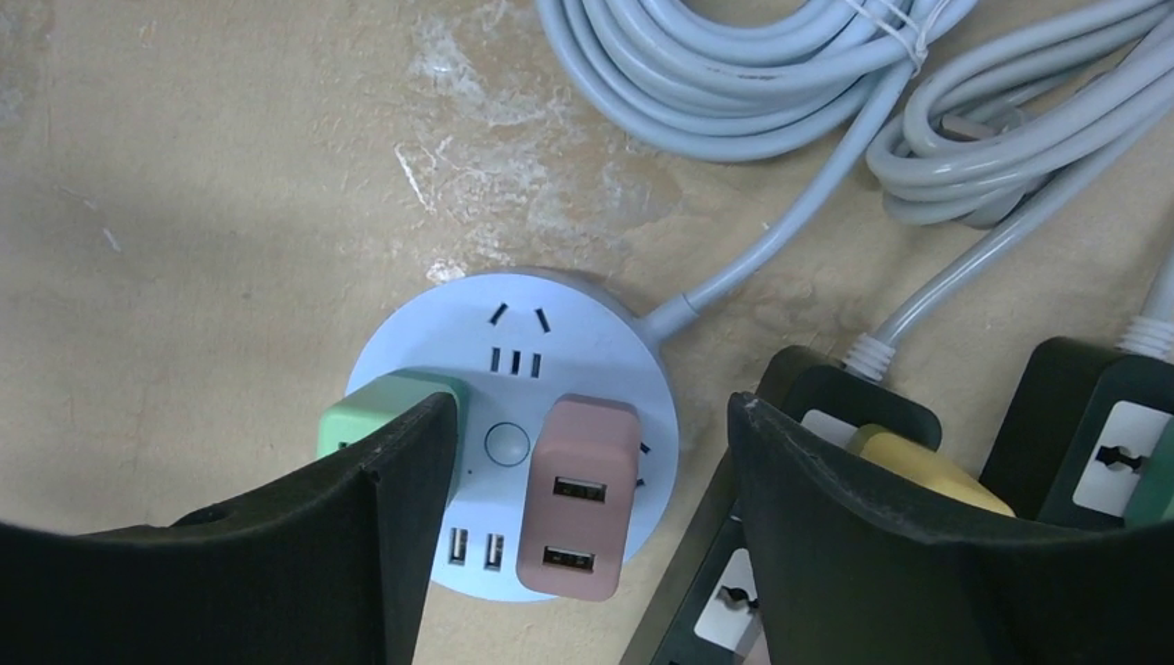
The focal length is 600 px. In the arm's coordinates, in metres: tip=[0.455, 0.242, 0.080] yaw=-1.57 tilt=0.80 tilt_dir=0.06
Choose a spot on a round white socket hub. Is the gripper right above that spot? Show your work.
Round white socket hub: at (528, 333)
Where the gripper would land: (599, 381)
Gap right in the picture ≈ -0.022 m
Gap up in the picture ≈ 0.015 m
Picture right, in the arm's axes = (cos(yaw), sin(yaw)) = (cos(-1.57), sin(-1.57)) = (0.001, -1.000)
Picture up, in the arm's axes = (-sin(yaw), cos(yaw)) = (1.000, 0.001)
Move = gap right · picture right + gap up · picture up = -0.022 · (0.001, -1.000) + 0.015 · (1.000, 0.001) = (0.015, 0.022) m
Target = tip + move = (0.455, 0.242) + (0.015, 0.022) = (0.470, 0.264) m
Length of the move = √(0.015² + 0.022²) = 0.027 m
Lined up (within 0.02 m)? 0.027 ≥ 0.02, so no
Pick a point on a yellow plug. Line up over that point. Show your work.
Yellow plug: at (886, 449)
Where the gripper would land: (599, 381)
Gap right in the picture ≈ 0.077 m
Gap up in the picture ≈ -0.014 m
Picture right, in the arm's axes = (cos(yaw), sin(yaw)) = (cos(-1.57), sin(-1.57)) = (0.001, -1.000)
Picture up, in the arm's axes = (-sin(yaw), cos(yaw)) = (1.000, 0.001)
Move = gap right · picture right + gap up · picture up = 0.077 · (0.001, -1.000) + (-0.014) · (1.000, 0.001) = (-0.014, -0.077) m
Target = tip + move = (0.455, 0.242) + (-0.014, -0.077) = (0.441, 0.165) m
Length of the move = √((-0.014)² + (-0.077)²) = 0.078 m
Lined up before the move (within 0.02 m)? 0.078 ≥ 0.02, so no
